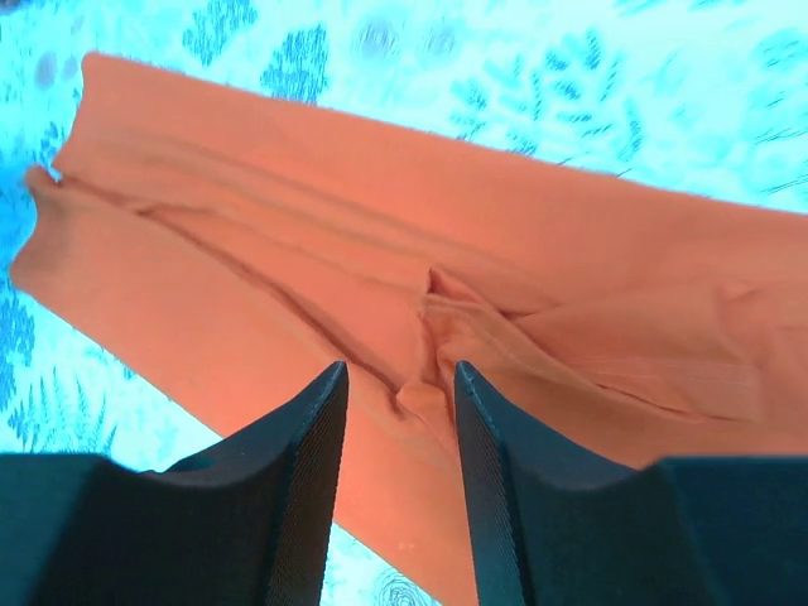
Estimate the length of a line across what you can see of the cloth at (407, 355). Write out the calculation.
Physical size ≈ 21.8 cm
Opposite edges: (365, 543), (457, 141)
Size in pixels = √((457 - 365)² + (543 - 141)²) = 412 px
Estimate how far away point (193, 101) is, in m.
0.344
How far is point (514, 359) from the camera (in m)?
0.205
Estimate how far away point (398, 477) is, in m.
0.259
